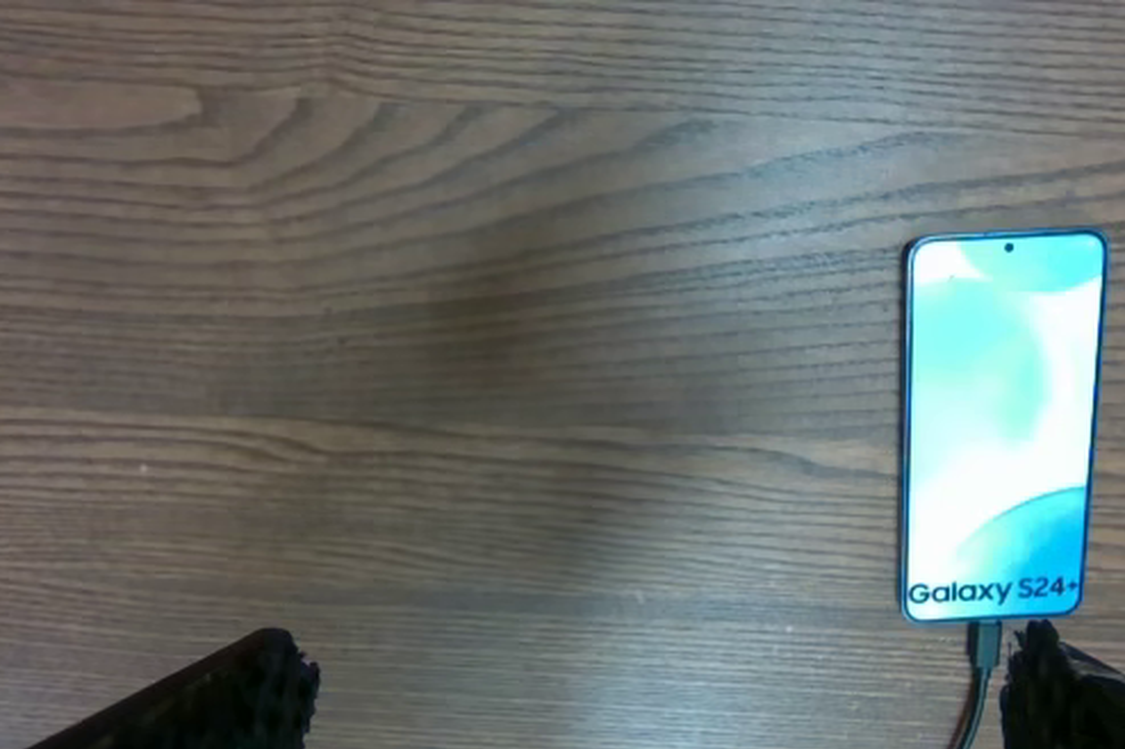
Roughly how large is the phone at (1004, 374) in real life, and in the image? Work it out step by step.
Physical size ~ 15.5 cm
Endpoints: (1000, 617), (1007, 232)
Size in the image = sqrt((1007 - 1000)**2 + (617 - 232)**2) = 385 px
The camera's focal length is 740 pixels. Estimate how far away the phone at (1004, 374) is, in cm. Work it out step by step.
Depth = focal length * physical size / size in the image = 740 * 15.5 / 385 = 29.8 cm
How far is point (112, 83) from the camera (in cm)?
26.7
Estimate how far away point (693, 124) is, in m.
0.272
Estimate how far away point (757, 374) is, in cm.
29.2
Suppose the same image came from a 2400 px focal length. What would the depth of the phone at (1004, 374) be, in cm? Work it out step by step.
Depth = focal length * physical size / size in the image = 2400 * 15.5 / 385 = 96.6 cm
